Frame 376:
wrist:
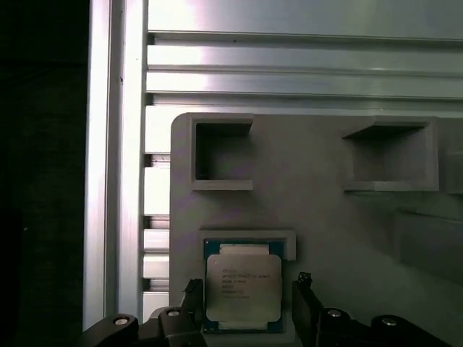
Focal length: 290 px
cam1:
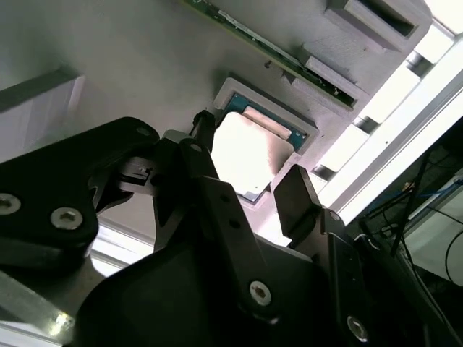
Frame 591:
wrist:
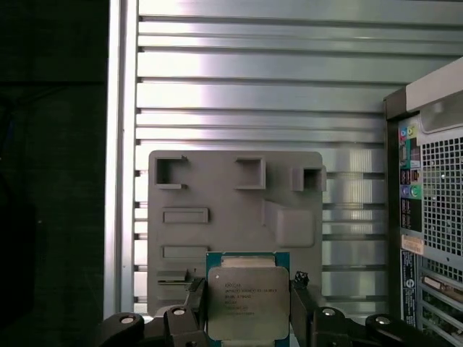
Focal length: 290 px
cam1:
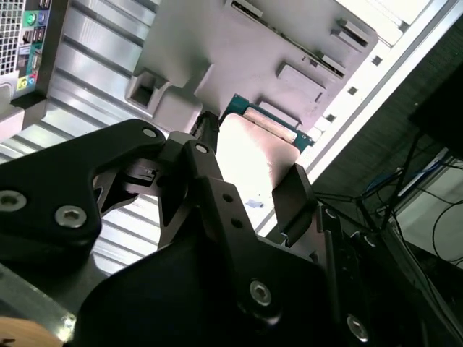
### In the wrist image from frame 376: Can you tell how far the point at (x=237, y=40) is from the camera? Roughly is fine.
19 centimeters from the camera.

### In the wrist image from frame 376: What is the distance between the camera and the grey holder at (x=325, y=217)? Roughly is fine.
Around 18 centimeters.

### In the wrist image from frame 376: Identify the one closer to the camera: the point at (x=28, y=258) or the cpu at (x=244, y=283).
The cpu at (x=244, y=283) is nearer.

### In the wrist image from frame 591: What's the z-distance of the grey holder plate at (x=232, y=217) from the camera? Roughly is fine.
Approximately 36 centimeters.

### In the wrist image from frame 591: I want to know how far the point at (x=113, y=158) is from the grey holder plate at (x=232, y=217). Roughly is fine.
17 centimeters or so.

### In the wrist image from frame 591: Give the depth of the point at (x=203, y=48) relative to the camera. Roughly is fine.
About 37 centimeters from the camera.

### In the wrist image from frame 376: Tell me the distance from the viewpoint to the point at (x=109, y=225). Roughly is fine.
Its depth is about 18 centimeters.

